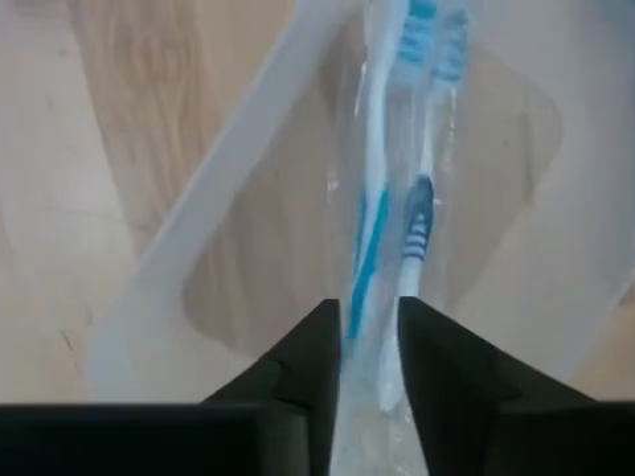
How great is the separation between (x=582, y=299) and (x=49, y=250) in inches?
9.43

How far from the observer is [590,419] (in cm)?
3.8

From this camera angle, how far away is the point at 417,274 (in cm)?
17.4

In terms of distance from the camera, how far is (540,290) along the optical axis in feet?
0.650

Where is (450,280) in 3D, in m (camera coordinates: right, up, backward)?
(0.061, -0.020, -0.194)

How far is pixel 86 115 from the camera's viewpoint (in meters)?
0.173

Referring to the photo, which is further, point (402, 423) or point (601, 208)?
point (601, 208)

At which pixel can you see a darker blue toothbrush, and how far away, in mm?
[421,232], 176 mm

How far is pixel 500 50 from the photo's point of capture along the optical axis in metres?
0.185

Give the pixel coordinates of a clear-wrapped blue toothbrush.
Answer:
[379, 158]

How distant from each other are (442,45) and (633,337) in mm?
170

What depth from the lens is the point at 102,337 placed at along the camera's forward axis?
18.3 centimetres

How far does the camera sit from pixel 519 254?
195 millimetres

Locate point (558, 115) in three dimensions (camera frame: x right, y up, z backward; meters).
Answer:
(0.110, 0.056, -0.190)

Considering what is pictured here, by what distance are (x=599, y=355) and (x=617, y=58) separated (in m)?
0.141

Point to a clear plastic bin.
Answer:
(595, 198)

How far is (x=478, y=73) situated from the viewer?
0.185 metres

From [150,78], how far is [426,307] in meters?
0.144

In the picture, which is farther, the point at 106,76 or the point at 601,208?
the point at 601,208
